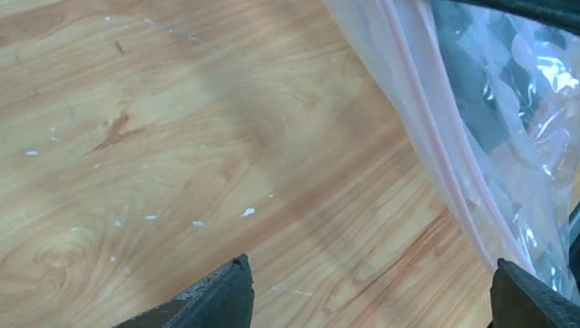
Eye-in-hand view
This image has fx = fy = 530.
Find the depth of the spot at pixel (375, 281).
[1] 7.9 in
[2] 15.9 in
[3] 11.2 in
3
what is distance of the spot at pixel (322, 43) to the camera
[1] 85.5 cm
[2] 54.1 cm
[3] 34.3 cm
3
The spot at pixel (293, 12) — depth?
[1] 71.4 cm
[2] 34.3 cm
2
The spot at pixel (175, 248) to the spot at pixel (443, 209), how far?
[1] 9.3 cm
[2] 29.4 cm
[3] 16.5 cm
3
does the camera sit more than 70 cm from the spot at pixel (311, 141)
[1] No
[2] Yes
1
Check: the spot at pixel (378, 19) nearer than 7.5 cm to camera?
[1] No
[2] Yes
1
